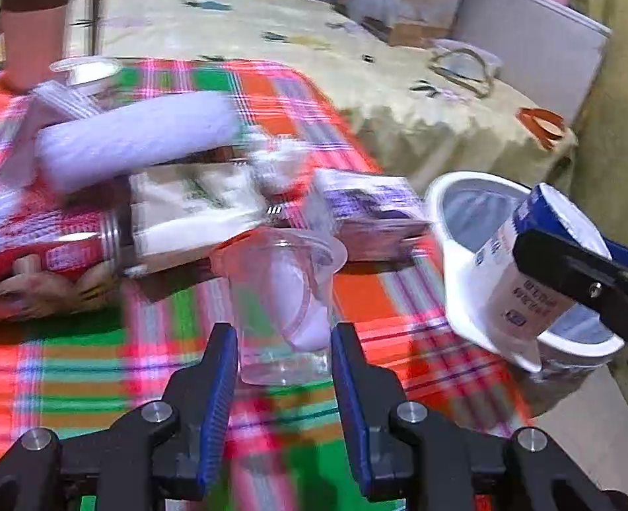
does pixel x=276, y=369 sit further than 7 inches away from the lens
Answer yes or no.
No
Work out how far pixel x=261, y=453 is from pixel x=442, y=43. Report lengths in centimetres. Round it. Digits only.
135
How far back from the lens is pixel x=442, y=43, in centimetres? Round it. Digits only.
117
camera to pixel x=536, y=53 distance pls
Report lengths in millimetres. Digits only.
1043
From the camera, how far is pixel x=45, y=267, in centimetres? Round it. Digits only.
15
